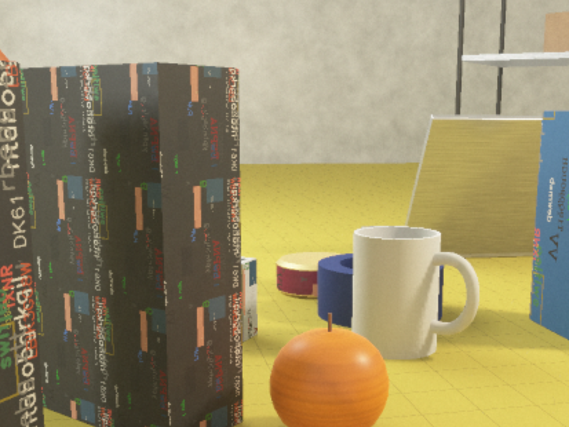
Looking through the camera, the box at (137, 247) is about 41.9 cm away.
The Euclidean distance from the spot at (39, 150) to the box at (137, 247) measures 9.4 cm.
The z-distance from the camera to the spot at (248, 175) is 232.4 cm.
The picture puts the spot at (205, 188) at a depth of 42.7 cm.
